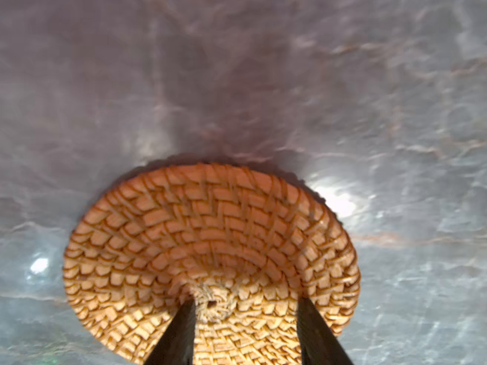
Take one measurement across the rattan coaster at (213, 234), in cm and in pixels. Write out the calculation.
Real size ≈ 10.4 cm
Edges: (75, 229), (351, 314)
Size in pixels = sqrt((351 - 75)^2 + (314 - 229)^2) = 289 px
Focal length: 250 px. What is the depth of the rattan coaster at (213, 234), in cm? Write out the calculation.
Distance from the camera = focal length * real size / size in pixels = 250 * 10.4 / 289 = 9.0 cm
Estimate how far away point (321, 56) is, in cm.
6.2
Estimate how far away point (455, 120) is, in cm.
6.9
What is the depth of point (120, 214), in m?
0.081
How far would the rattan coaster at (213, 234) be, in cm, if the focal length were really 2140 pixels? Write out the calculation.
Distance from the camera = focal length * real size / size in pixels = 2140 * 10.4 / 289 = 77.0 cm
